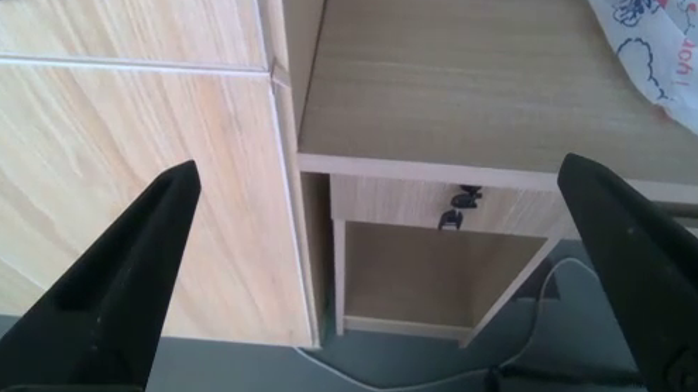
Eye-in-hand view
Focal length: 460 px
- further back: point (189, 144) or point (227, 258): point (227, 258)
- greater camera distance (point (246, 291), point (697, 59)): point (246, 291)
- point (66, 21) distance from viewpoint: 29.9 centimetres
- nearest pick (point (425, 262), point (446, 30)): point (446, 30)
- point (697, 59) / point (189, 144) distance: 44.7 centimetres
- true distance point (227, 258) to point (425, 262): 51.0 centimetres
